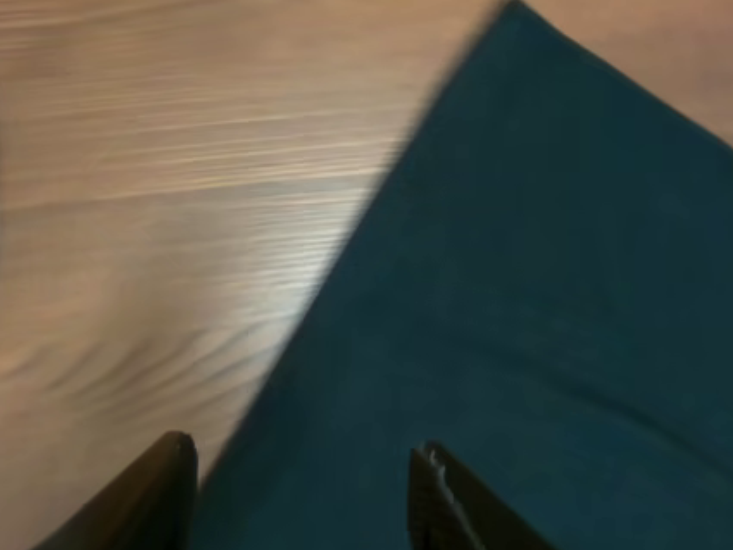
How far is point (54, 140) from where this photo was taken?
33.7 cm

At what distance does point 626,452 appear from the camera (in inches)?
15.35

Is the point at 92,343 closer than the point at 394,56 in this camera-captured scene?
Yes

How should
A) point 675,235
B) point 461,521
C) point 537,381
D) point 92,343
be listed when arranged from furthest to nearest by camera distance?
point 675,235, point 537,381, point 92,343, point 461,521

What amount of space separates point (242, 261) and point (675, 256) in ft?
0.986

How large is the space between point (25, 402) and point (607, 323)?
1.242 feet

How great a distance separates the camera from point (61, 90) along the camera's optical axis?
341 millimetres

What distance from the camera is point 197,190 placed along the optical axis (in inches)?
13.88

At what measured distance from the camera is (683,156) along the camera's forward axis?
42.6cm

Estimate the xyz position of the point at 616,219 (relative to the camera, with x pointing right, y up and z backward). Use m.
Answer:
(0.172, 0.039, -0.409)

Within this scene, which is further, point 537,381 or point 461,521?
point 537,381

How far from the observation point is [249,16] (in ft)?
1.225

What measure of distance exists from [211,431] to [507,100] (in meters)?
0.300

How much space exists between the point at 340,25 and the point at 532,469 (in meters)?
0.324

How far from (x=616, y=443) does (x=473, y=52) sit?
0.930 feet

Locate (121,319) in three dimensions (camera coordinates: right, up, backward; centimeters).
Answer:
(-15.2, -2.8, -33.4)

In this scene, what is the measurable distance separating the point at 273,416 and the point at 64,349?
134 mm

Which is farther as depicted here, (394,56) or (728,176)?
(728,176)

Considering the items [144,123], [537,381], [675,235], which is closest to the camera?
[144,123]

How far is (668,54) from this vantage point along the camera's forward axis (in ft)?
1.430

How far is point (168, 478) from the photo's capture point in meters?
0.075

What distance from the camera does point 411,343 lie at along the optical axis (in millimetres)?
368

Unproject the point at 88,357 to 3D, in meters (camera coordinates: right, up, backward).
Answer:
(-0.170, -0.051, -0.327)
